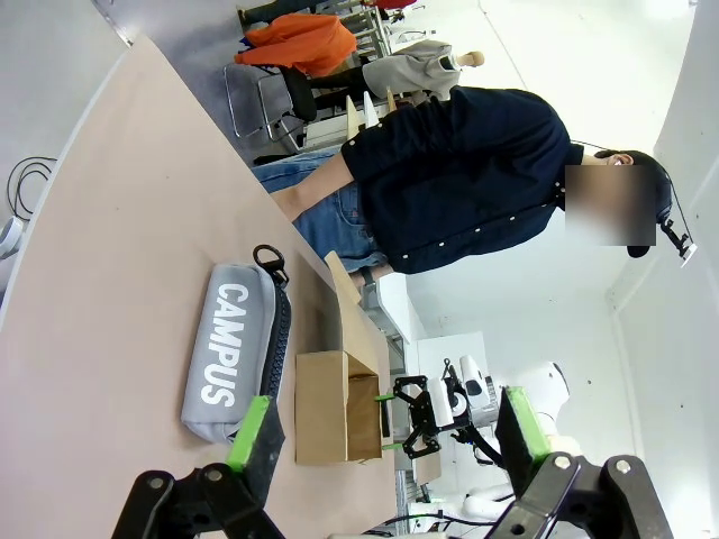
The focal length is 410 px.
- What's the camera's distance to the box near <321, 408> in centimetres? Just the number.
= 62
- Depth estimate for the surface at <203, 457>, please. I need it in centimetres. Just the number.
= 40
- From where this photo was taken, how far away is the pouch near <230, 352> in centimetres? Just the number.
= 43
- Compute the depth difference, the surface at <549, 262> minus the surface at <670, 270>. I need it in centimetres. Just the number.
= 71
